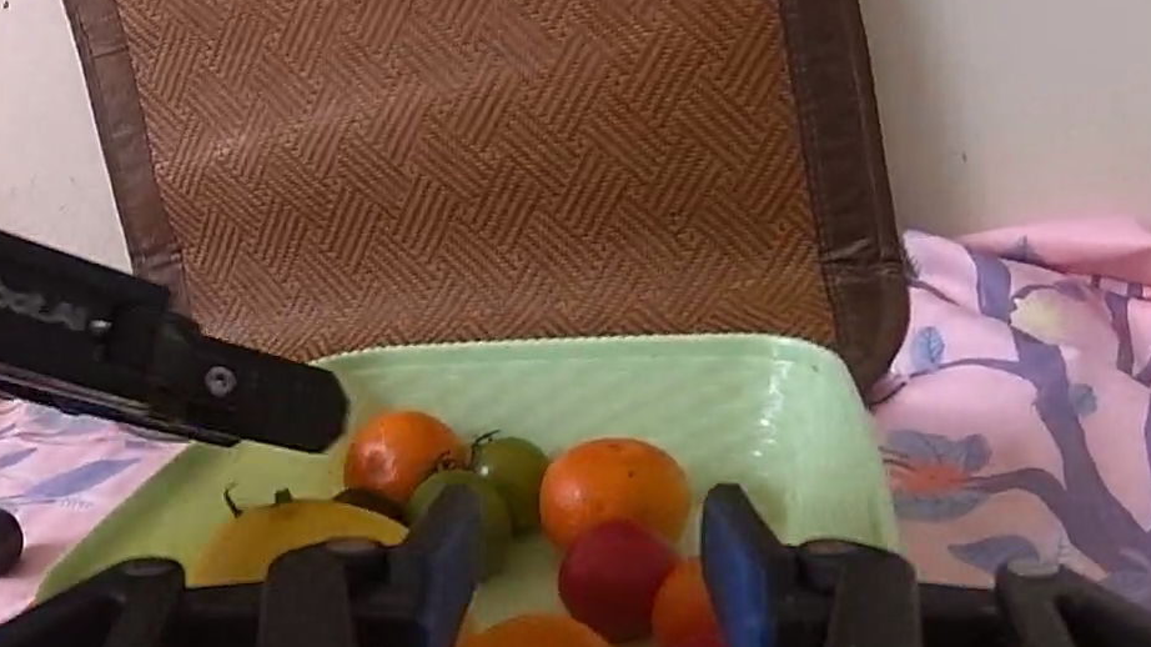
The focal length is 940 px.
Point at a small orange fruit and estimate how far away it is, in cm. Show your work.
Pixel: (396, 451)
Opposite edges: (350, 488), (444, 425)
Size in pixels = sqrt((444 - 350)^2 + (488 - 425)^2) = 113 px
Actual size: about 3.5 cm
Distance = focal length * actual size / size in pixels = 940 * 3.5 / 113 = 29.1 cm
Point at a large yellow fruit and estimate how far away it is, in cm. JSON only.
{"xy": [265, 523], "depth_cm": 17.0}
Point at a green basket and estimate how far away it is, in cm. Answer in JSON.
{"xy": [770, 417], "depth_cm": 26.9}
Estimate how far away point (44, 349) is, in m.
0.12
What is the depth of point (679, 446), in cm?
27.8
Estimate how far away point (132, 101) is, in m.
0.45
